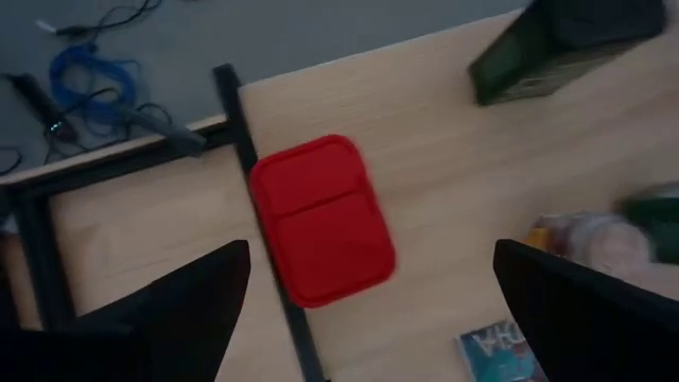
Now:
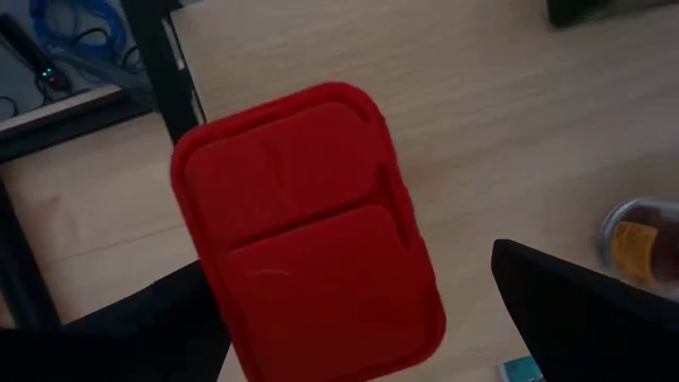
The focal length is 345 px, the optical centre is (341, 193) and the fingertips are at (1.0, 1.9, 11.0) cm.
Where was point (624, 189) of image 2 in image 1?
[534, 207]
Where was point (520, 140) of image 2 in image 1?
[461, 174]
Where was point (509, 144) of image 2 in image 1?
[454, 177]
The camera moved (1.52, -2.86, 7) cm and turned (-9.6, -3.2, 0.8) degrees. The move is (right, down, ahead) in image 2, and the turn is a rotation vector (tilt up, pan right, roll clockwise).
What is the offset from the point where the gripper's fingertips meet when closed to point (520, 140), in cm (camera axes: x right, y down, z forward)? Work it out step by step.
Match in image 1: (461, 174)
Lens distortion: small
With the camera's turn undone = (461, 174) rotated by (9.6, 3.2, -0.8) degrees = (486, 112)
Parallax in x = 486 - 520 = -34 px
Pixels from centre = 486 - 341 = 145 px
Depth = (focal length * move right - pixels from centre * move ahead) / parallax = (345 * 1.52 - 145 * 7) / (-34) = (524.4 - 1015) / (-34) = -490.6 / (-34) = 14.4 cm
Right of the camera = (x - centre x) * depth / focal length = (520 - 341) * 14.4 / 345 = 7.5 cm
Down from the camera = (y - centre y) * depth / focal length = (140 - 193) * 14.4 / 345 = -2.2 cm
Offset = (right, down, depth) - fingertips = (7.5, -2.2, 14.4) - (1.0, 1.9, 11.0) = (6.5, -4.1, 3.4) cm
Between the fingers? no
